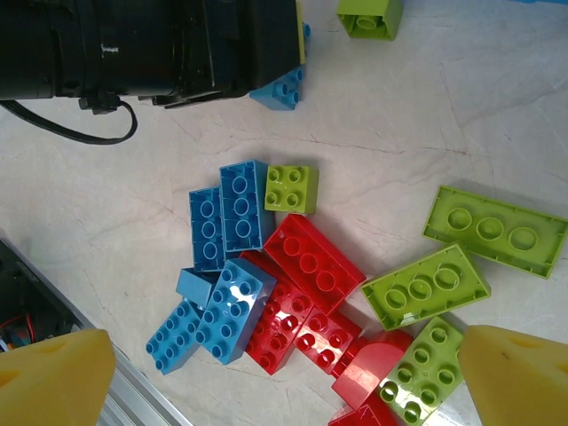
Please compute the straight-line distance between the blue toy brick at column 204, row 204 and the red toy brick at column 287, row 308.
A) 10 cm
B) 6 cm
A
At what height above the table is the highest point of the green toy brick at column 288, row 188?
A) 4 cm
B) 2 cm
B
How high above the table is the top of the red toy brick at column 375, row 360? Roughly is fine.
3 cm
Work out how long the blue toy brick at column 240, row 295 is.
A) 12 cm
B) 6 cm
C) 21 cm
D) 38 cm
B
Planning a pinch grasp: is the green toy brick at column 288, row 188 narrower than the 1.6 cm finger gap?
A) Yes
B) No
B
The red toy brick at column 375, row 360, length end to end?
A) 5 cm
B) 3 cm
A
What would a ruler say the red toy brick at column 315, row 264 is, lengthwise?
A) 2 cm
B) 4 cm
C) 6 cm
C
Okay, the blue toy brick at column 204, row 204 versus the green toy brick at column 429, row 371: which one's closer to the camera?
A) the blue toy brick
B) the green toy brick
B
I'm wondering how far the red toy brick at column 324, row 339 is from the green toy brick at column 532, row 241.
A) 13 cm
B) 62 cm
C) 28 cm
A
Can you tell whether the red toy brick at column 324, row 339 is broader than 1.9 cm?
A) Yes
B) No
A
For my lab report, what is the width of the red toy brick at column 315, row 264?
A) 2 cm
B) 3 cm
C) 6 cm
B
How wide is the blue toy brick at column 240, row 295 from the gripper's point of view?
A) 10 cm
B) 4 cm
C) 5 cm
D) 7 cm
B
